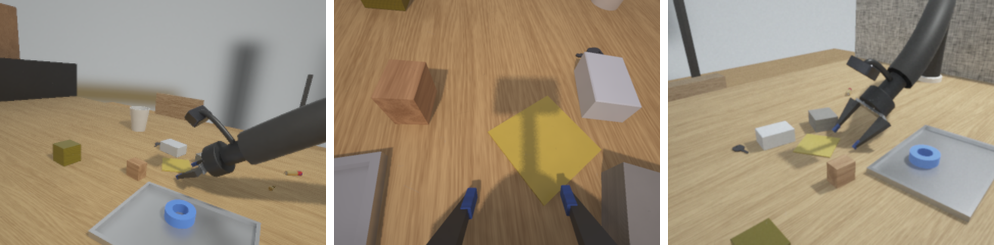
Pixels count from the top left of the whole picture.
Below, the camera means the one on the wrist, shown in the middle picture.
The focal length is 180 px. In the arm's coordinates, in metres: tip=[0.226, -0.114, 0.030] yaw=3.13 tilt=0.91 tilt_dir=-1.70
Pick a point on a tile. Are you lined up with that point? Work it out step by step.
Tile: pixel (544, 147)
Spot straight below the gripper: (516, 193)
Gap right in the image ≈ 0.028 m
Gap up in the image ≈ 0.043 m
Image right, in the arm's axes = (cos(yaw), sin(yaw)) = (cos(3.13), sin(3.13)) = (-1.000, 0.012)
Image up, in the arm's axes = (-sin(yaw), cos(yaw)) = (-0.012, -1.000)
Move = gap right × image right + gap up × image up = 0.028 × (-1.000, 0.012) + 0.043 × (-0.012, -1.000) = (-0.029, -0.043) m
Goal = tip + move = (0.226, -0.114) + (-0.029, -0.043) = (0.197, -0.157) m
Distance to move = √((-0.029)² + (-0.043)²) = 0.052 m
Lined up (within 0.02 m)? 0.052 ≥ 0.02, so no
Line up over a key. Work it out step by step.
Key: pixel (591, 50)
Spot straight below the gripper: (516, 193)
Gap right in the image ≈ 0.122 m
Gap up in the image ≈ 0.206 m
Image right, in the arm's axes = (cos(yaw), sin(yaw)) = (cos(3.13), sin(3.13)) = (-1.000, 0.012)
Image up, in the arm's axes = (-sin(yaw), cos(yaw)) = (-0.012, -1.000)
Move = gap right × image right + gap up × image up = 0.122 × (-1.000, 0.012) + 0.206 × (-0.012, -1.000) = (-0.124, -0.205) m
Goal = tip + move = (0.226, -0.114) + (-0.124, -0.205) = (0.102, -0.319) m
Distance to move = √((-0.124)² + (-0.205)²) = 0.240 m
Already lined up (within 0.02 m)? 0.240 ≥ 0.02, so no
